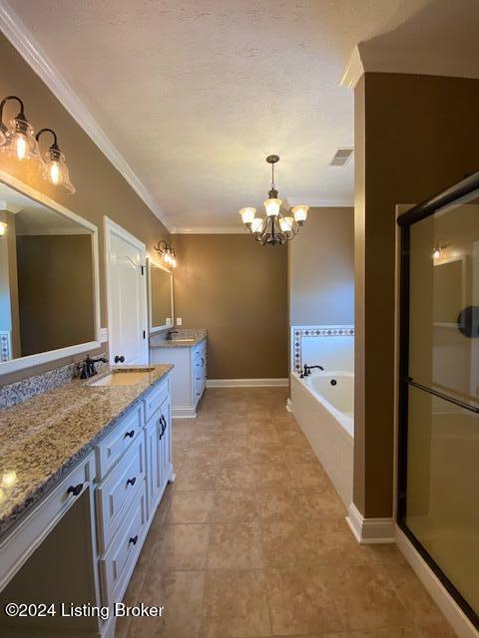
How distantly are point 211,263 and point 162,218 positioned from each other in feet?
3.62

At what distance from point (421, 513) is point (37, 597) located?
69.5 inches

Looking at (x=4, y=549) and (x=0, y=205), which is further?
(x=0, y=205)

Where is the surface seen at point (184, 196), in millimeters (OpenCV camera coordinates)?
(-680, -1500, 3439)

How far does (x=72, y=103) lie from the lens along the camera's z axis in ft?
5.72

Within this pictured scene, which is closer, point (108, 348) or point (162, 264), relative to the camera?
point (108, 348)

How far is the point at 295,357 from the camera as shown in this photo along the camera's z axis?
3.67 meters

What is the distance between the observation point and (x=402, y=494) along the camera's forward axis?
1567 mm

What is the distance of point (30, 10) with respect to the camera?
1255 millimetres

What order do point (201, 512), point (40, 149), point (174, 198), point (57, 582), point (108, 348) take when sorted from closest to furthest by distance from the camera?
point (57, 582) < point (40, 149) < point (201, 512) < point (108, 348) < point (174, 198)

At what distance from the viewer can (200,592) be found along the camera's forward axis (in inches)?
51.8

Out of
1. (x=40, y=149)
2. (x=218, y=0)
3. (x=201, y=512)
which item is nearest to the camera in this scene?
(x=218, y=0)

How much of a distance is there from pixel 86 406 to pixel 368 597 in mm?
1567

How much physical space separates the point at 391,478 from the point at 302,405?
145 centimetres

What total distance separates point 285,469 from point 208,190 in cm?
299

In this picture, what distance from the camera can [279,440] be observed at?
2.86 meters

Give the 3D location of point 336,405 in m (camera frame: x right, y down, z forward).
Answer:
(1.13, 1.00, 3.24)

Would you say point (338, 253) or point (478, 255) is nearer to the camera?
point (478, 255)

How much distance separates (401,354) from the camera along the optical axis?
157 cm

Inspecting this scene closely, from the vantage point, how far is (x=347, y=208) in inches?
143

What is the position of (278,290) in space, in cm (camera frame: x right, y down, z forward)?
(68, -49, 484)

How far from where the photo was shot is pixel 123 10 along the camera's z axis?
1271 mm

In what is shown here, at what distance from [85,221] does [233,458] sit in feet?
7.35
